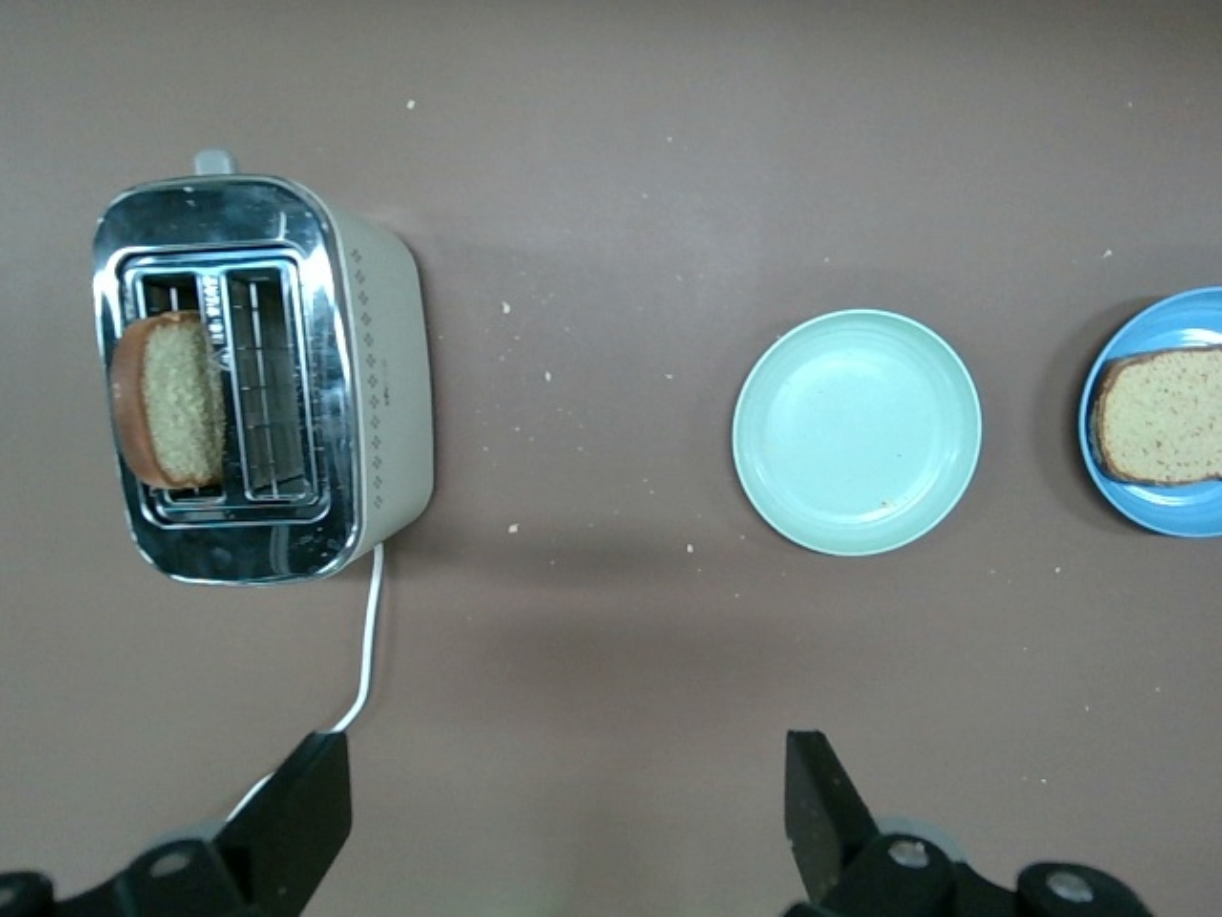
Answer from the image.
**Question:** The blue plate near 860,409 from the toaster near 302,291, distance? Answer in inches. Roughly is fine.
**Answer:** It's about 17 inches.

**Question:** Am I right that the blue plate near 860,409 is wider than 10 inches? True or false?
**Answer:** false

